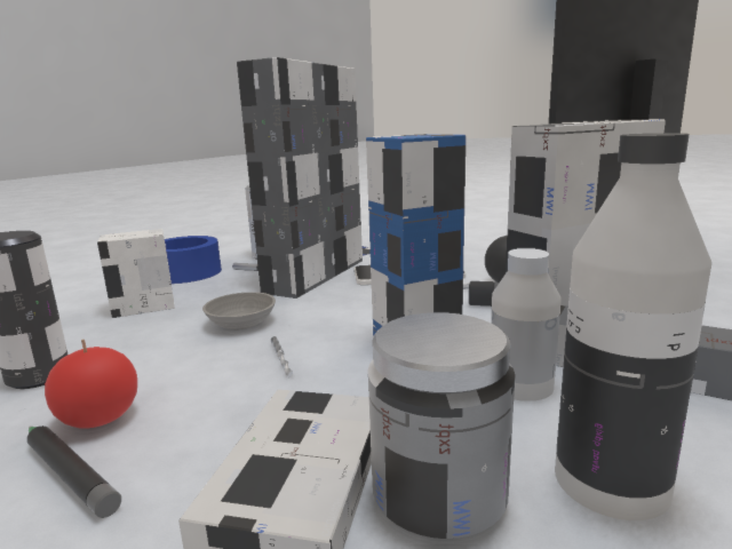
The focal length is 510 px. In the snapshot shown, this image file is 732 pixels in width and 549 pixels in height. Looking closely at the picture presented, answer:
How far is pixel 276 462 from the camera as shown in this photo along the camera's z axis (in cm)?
30.1

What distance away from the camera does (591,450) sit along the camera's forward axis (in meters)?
0.280

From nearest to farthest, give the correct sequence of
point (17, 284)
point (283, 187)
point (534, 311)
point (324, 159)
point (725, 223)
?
point (534, 311)
point (17, 284)
point (283, 187)
point (324, 159)
point (725, 223)

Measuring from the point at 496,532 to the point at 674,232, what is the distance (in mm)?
180

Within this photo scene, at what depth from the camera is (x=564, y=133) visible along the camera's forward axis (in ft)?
1.487

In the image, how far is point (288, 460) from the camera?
303mm

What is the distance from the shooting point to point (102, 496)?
29.3 cm

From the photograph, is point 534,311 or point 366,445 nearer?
point 366,445

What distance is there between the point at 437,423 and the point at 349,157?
1.819 ft

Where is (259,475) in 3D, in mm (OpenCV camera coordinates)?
(-61, 115, 291)

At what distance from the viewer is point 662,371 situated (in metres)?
0.253

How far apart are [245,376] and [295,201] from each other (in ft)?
0.825

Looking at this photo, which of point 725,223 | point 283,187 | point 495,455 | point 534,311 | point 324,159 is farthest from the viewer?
point 725,223

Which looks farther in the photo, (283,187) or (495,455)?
(283,187)

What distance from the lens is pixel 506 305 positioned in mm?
387

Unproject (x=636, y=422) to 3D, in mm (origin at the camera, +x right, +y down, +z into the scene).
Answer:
(140, 77, 263)

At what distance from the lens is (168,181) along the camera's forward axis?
213.1 cm

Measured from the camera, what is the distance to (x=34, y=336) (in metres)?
0.440

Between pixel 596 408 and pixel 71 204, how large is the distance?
1693 millimetres

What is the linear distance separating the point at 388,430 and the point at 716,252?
75.6cm

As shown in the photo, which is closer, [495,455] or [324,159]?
[495,455]

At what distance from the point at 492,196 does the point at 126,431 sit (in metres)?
1.207

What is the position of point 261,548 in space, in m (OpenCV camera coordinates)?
(-0.052, 0.137, 0.254)
